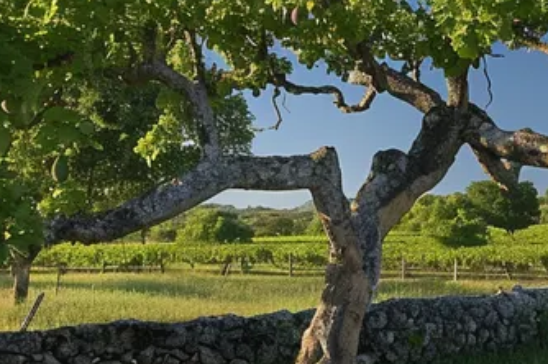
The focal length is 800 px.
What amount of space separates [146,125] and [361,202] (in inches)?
732

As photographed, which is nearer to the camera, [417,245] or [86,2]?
[86,2]

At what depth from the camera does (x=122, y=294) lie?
25860 millimetres

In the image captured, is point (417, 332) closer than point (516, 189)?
No

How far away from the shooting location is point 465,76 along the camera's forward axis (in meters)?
9.25

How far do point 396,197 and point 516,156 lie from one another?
191 centimetres

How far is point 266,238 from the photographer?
72881mm

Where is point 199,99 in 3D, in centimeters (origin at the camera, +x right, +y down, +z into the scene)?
(-83, -93, 895)

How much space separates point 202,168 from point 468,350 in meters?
8.84

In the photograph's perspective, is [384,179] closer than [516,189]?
Yes

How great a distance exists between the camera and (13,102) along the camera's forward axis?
5.97 meters

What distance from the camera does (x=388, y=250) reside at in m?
49.5

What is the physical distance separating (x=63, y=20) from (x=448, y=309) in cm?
1044

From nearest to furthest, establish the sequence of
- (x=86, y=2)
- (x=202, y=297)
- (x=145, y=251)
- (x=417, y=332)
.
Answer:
(x=86, y=2)
(x=417, y=332)
(x=202, y=297)
(x=145, y=251)

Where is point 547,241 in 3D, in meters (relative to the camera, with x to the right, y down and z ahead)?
(20.11, 4.36, 58.83)

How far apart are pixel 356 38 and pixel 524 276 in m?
39.1

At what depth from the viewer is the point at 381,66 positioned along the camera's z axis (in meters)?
9.88

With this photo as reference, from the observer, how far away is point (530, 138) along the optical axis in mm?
9695

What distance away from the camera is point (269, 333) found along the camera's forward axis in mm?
12784

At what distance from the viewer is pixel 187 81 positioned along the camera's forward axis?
8947mm

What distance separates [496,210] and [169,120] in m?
49.8

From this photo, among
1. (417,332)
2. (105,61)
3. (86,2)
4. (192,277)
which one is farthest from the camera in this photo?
(192,277)

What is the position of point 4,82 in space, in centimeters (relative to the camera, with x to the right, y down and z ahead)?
(-197, -74, 596)
